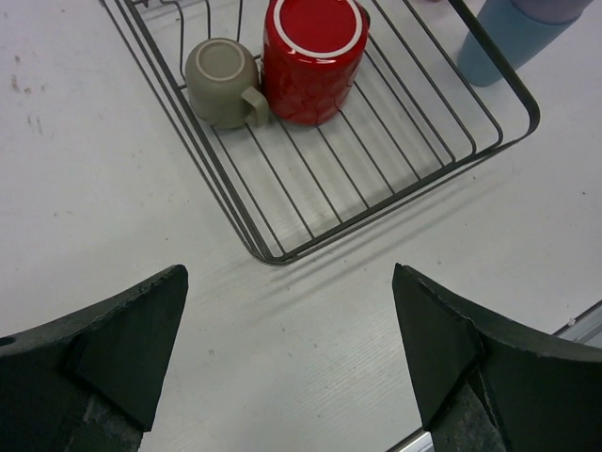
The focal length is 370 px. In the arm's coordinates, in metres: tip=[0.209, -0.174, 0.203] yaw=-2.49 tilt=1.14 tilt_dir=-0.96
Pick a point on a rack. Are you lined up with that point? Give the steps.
Rack: pixel (293, 187)
Where the gripper would land if it went straight down: (274, 319)
Error right in the picture ≈ 0.015 m
Error up in the picture ≈ 0.125 m
Picture right, in the arm's axes = (cos(yaw), sin(yaw)) = (cos(-2.49), sin(-2.49)) = (-0.795, -0.606)
Picture up, in the arm's axes = (-sin(yaw), cos(yaw)) = (0.606, -0.795)
Move = error right × picture right + error up × picture up = 0.015 × (-0.795, -0.606) + 0.125 × (0.606, -0.795) = (0.064, -0.108) m
Goal = tip + move = (0.209, -0.174) + (0.064, -0.108) = (0.273, -0.282) m
Distance to move = √(0.064² + (-0.108)²) = 0.126 m
Lined up (within 0.02 m)? 0.126 ≥ 0.02, so no
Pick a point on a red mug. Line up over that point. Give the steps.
Red mug: pixel (314, 38)
Where the gripper would land if it went straight down: (274, 319)
Error right in the picture ≈ 0.022 m
Error up in the picture ≈ 0.202 m
Picture right, in the arm's axes = (cos(yaw), sin(yaw)) = (cos(-2.49), sin(-2.49)) = (-0.795, -0.606)
Picture up, in the arm's axes = (-sin(yaw), cos(yaw)) = (0.606, -0.795)
Move = error right × picture right + error up × picture up = 0.022 × (-0.795, -0.606) + 0.202 × (0.606, -0.795) = (0.105, -0.174) m
Goal = tip + move = (0.209, -0.174) + (0.105, -0.174) = (0.314, -0.348) m
Distance to move = √(0.105² + (-0.174)²) = 0.203 m
Lined up already (within 0.02 m)? 0.203 ≥ 0.02, so no
